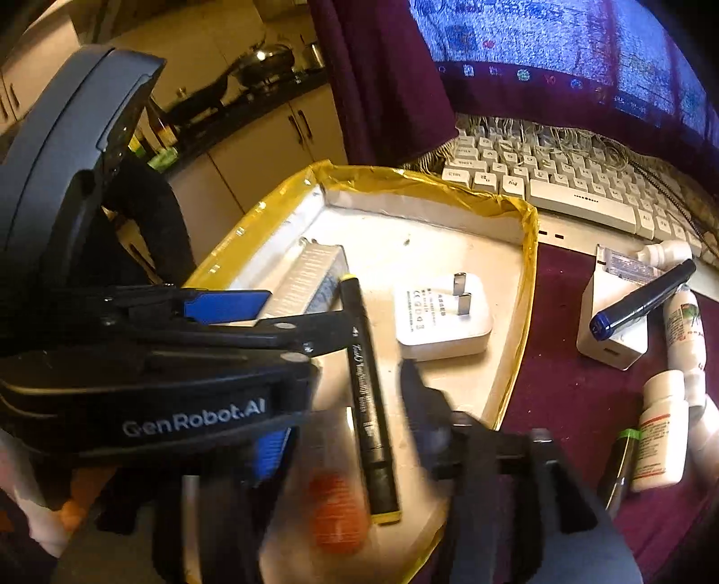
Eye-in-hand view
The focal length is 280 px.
Input: The black marker at (369,387) width?
Output: 0.6 in
Input: Which of the long white barcode box at (310,279) and the orange label at (337,508) is at the front, depth-wise?
Output: the orange label
Input: The white keyboard at (562,189) and the white USB charger plug at (441,319): which is further from the camera?
Output: the white keyboard
